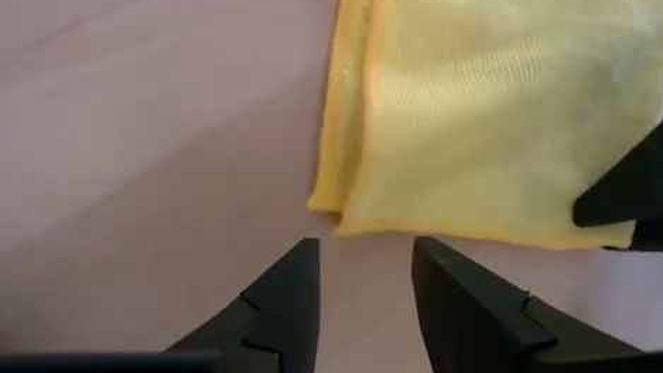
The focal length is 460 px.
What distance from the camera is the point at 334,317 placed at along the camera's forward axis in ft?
0.56

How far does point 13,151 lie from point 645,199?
0.21 metres

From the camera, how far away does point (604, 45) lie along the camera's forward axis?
0.632ft

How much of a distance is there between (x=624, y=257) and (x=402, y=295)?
0.11 metres

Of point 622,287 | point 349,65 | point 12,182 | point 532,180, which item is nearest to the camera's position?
point 12,182

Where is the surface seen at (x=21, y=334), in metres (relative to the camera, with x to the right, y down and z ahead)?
(-0.097, 0.046, 0.140)

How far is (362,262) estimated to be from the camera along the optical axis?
173 mm

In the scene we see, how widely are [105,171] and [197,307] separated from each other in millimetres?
54

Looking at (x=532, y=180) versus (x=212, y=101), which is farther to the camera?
(x=532, y=180)

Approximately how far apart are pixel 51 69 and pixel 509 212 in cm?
17.3

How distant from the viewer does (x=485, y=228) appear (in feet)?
0.61

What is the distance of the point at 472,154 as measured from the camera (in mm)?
179

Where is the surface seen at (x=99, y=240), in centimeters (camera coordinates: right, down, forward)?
(-7.4, 1.7, 14.4)

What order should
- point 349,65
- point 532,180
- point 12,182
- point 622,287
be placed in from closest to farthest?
point 12,182
point 349,65
point 532,180
point 622,287

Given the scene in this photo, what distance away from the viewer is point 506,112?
0.594 feet

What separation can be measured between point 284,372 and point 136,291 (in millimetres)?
105

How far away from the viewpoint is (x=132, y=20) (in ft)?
0.46

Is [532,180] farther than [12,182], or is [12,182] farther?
[532,180]

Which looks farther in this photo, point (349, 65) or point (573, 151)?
point (573, 151)

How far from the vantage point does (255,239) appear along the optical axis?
0.524ft

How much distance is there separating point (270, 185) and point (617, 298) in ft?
0.57

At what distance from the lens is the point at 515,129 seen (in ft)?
0.60

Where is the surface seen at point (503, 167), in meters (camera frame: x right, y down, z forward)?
(0.069, -0.008, 0.186)
